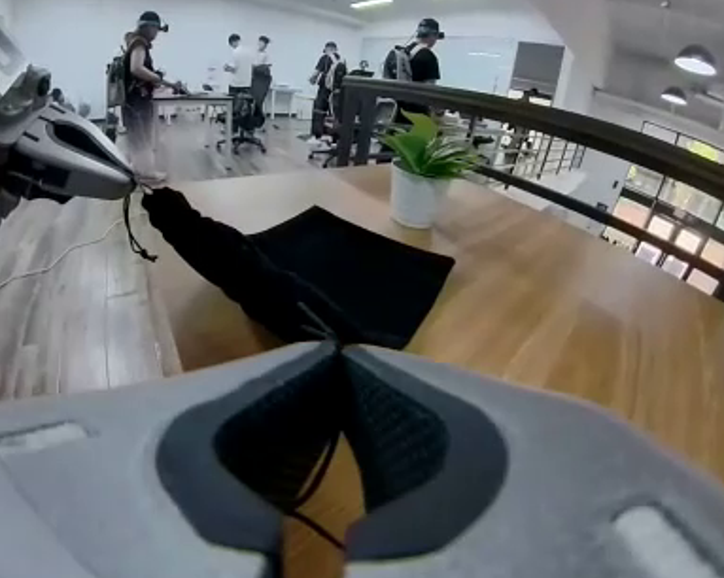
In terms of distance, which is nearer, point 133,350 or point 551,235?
point 551,235

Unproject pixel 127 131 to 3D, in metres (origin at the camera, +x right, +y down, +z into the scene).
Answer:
(-2.004, -1.209, 1.694)

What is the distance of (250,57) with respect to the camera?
2989 mm

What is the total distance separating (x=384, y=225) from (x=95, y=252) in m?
1.840

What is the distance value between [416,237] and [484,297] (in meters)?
0.150

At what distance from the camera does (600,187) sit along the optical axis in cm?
453.5

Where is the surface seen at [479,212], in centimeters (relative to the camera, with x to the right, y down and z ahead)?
(25.5, -15.4, 58.3)

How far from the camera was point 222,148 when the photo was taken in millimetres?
3117

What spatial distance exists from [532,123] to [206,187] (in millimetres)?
863

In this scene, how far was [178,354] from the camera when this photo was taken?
227mm

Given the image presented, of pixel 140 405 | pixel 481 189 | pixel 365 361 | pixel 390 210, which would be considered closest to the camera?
pixel 140 405

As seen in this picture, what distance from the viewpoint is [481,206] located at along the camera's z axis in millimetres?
613

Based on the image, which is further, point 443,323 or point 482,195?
point 482,195

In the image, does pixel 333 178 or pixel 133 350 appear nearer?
pixel 333 178

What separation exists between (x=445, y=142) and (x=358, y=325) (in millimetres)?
325

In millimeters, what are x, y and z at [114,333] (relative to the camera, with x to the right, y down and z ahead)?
(-1040, 261, 1016)

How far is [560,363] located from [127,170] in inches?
18.04

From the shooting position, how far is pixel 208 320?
0.853 ft

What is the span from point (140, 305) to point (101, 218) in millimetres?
1099

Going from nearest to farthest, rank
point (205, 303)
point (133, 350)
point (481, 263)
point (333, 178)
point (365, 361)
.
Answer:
point (365, 361) < point (205, 303) < point (481, 263) < point (333, 178) < point (133, 350)

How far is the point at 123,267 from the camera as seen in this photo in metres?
1.306

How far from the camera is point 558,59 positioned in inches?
118.23

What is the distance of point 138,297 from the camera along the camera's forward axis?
3.930 feet
